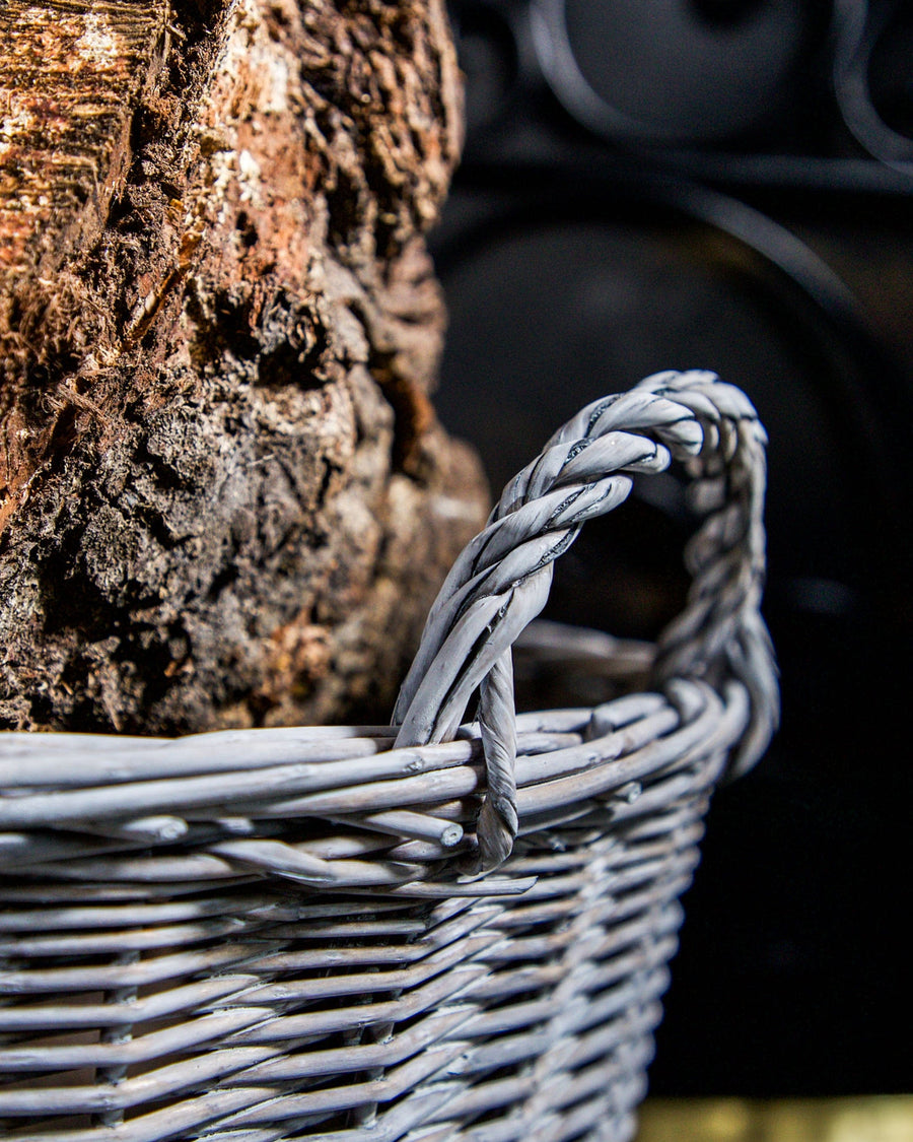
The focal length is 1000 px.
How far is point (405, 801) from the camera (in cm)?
23.9
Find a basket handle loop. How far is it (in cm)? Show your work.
Location: (554, 526)
Opposite edges: (413, 745), (756, 412)
Size in the image = √((756 − 413)² + (745 − 412)²) = 478 px
Physical size ≈ 12.5 cm
Distance from the camera = focal length × physical size / size in the image = 1000 × 12.5 / 478 = 26.2 cm
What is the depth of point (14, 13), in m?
0.302
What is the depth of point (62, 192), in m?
0.278
